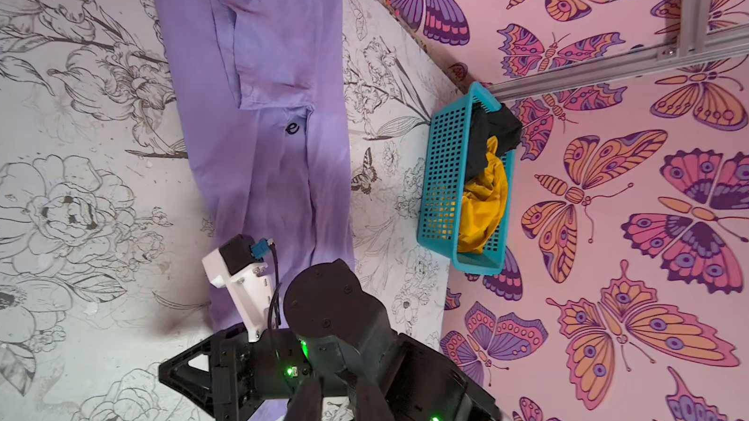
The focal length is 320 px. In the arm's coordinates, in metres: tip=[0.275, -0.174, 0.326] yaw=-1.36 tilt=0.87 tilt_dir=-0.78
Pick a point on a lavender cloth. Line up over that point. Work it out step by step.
Lavender cloth: at (247, 3)
Spot straight below the gripper: (120, 266)
Error right in the picture ≈ 0.138 m
Error up in the picture ≈ 0.294 m
Picture right, in the arm's axes = (cos(yaw), sin(yaw)) = (cos(-1.36), sin(-1.36)) = (0.209, -0.978)
Picture up, in the arm's axes = (-sin(yaw), cos(yaw)) = (0.978, 0.209)
Move = error right × picture right + error up × picture up = 0.138 × (0.209, -0.978) + 0.294 × (0.978, 0.209) = (0.316, -0.074) m
Target = tip + move = (0.275, -0.174) + (0.316, -0.074) = (0.591, -0.248) m
Distance to move = √(0.316² + (-0.074)²) = 0.325 m
Lined up before the move (within 0.02 m)? 0.325 ≥ 0.02, so no
